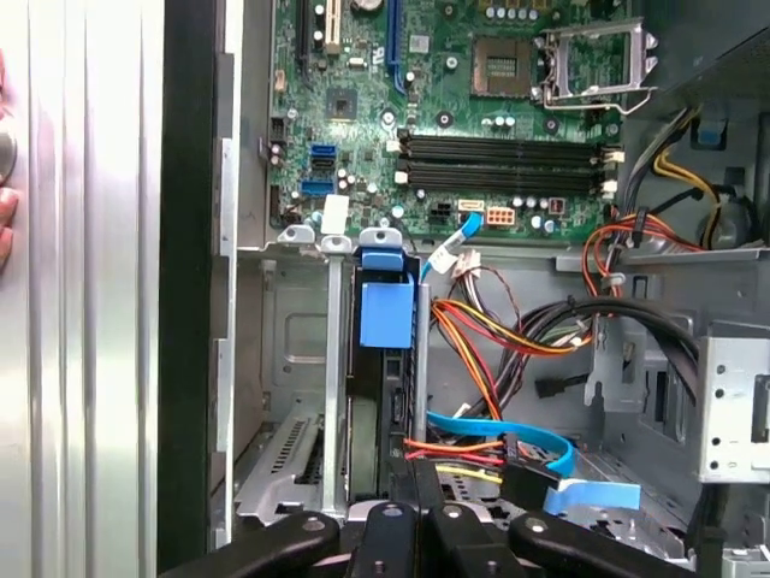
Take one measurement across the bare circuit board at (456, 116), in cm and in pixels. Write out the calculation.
Actual size ~ 24.2 cm
Endpoints: (272, 109), (619, 123)
Apparent size = sqrt((619 - 272)**2 + (123 - 109)**2) = 347 px
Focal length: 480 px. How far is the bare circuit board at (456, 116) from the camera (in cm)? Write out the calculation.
Depth = focal length * actual size / apparent size = 480 * 24.2 / 347 = 33.5 cm
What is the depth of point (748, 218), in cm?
34.1
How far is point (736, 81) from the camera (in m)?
0.278
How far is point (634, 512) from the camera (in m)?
0.239
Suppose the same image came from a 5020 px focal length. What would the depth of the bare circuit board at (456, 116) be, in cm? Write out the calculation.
Depth = focal length * actual size / apparent size = 5020 * 24.2 / 347 = 350.1 cm
